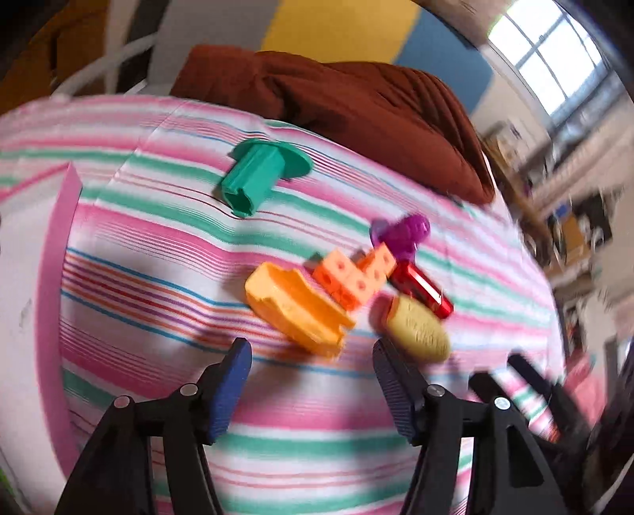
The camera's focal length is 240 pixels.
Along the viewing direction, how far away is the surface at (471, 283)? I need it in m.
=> 0.263
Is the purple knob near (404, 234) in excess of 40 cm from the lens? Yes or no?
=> No
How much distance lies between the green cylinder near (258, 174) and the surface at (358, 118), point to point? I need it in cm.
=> 15.9
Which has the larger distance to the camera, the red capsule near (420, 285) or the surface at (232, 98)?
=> surface at (232, 98)
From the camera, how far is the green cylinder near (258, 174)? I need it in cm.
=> 16.4
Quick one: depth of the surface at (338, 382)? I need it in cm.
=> 14.9
